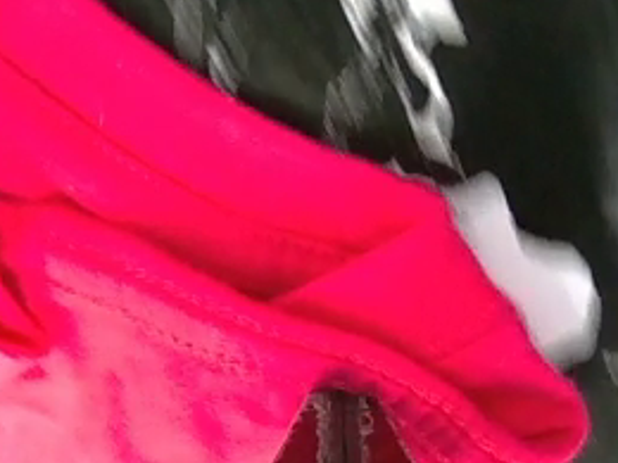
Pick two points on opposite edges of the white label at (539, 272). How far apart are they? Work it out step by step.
Actual size ~ 3.4 cm
Edge pixels: (475, 178), (594, 353)
Size in pixels = sqrt((594 - 475)**2 + (353 - 178)**2) = 212 px
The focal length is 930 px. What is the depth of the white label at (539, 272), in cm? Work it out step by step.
Distance = focal length * actual size / size in pixels = 930 * 3.4 / 212 = 14.9 cm
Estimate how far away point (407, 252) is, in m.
0.140
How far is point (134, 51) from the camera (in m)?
0.138
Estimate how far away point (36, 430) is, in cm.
15.8
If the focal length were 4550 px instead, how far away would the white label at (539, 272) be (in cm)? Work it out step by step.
Distance = focal length * actual size / size in pixels = 4550 * 3.4 / 212 = 73.0 cm
